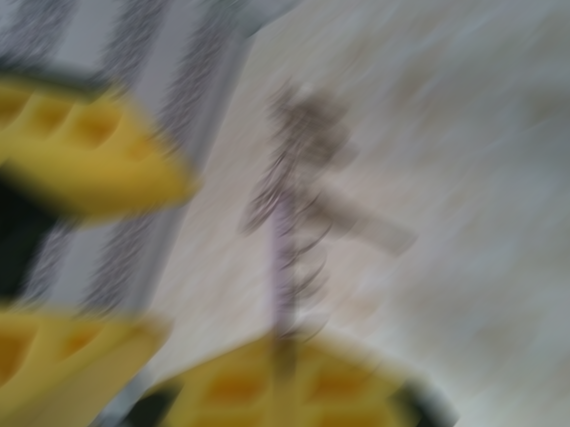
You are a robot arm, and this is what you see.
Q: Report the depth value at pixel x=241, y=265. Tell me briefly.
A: About 46.8 cm.
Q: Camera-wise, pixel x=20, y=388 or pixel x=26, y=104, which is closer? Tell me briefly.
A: Pixel x=20, y=388, I think.
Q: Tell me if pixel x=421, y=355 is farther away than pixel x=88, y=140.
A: Yes.
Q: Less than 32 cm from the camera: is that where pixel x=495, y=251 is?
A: Yes.
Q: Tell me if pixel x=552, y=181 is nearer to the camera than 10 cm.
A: No.
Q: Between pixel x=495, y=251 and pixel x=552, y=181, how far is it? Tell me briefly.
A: The distance is about 5.4 cm.
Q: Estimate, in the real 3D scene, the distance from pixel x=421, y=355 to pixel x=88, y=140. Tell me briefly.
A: approx 23.8 cm
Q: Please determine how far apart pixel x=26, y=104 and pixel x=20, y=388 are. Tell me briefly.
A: roughly 7.2 cm
